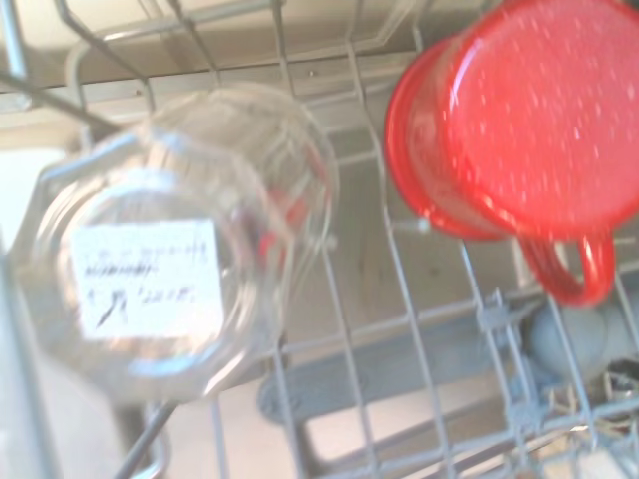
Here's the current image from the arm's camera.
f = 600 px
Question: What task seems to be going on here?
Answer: Dishes seem to be getting loaded into or unloaded from a dishwasher.

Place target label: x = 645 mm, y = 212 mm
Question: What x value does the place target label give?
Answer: The label gives an x value of 645 mm.

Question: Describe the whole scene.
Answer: A dishwasher rack made of grey wire holds a clear glass and a red mug, both turned with their bases toward the camera. The glass has a white label with dark writing on its base. A grey spray arm can be seen beneath the rack, and the picture is somewhat blurry.

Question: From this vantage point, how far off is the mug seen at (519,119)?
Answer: 191 millimetres

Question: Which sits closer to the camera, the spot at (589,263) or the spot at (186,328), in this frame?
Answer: the spot at (186,328)

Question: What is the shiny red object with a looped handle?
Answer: An upside-down red mug

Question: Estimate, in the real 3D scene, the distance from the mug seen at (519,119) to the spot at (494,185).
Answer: 22 millimetres

